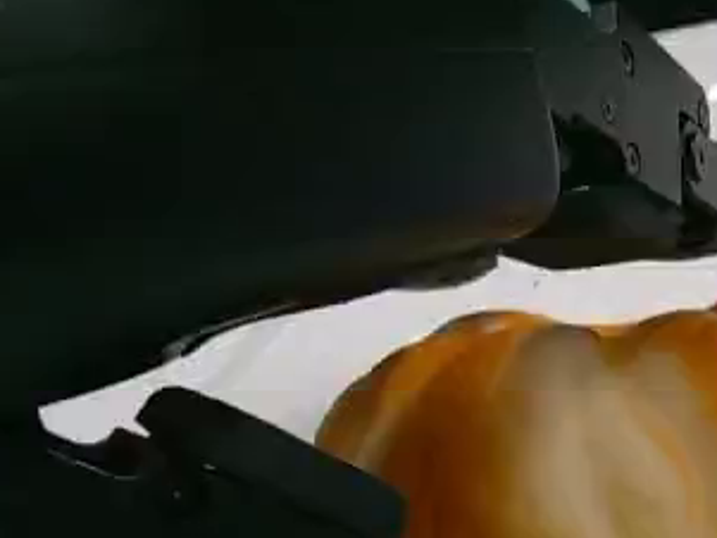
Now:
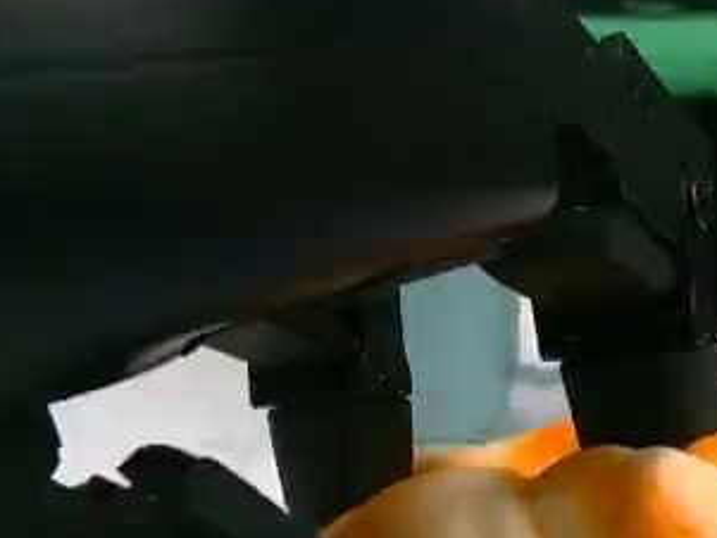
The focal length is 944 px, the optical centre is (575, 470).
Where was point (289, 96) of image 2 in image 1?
on the gripper
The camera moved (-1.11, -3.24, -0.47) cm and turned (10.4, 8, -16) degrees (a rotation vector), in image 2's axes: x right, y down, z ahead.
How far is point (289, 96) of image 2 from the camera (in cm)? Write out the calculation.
Match in image 1: it moves with the camera, so can't triangulate
Estimated depth ≈ 6.7 cm
